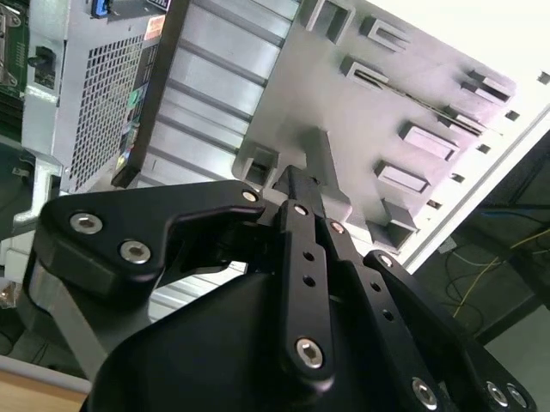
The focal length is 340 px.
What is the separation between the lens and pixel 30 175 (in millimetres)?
326

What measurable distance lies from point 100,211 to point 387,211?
1.103 ft

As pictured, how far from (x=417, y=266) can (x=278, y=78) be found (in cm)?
29.9

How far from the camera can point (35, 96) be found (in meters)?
0.17

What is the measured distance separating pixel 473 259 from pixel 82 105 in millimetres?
1633

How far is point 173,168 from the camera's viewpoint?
38.5 cm

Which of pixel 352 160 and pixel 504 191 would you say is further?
pixel 504 191

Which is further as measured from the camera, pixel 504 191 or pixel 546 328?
pixel 546 328

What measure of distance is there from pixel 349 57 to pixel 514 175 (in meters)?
1.20

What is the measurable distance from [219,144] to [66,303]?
0.31 meters

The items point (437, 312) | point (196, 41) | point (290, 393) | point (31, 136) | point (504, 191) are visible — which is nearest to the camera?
point (290, 393)

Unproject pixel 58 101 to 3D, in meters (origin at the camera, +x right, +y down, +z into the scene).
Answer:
(-0.113, -0.054, 0.177)

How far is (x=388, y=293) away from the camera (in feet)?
0.32

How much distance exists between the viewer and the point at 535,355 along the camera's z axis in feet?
5.07

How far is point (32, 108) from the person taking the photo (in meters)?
0.18

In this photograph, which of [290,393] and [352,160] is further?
[352,160]

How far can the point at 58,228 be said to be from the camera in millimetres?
69

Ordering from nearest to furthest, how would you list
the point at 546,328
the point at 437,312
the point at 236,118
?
the point at 437,312 < the point at 236,118 < the point at 546,328

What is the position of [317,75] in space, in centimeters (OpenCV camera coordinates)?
(4.1, -12.0, 32.0)

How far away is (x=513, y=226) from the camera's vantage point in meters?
1.34

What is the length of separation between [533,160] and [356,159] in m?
1.16

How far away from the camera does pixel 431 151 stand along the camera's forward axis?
34.5 centimetres

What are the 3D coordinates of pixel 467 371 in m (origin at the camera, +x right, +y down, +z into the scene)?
(0.049, 0.043, 0.086)
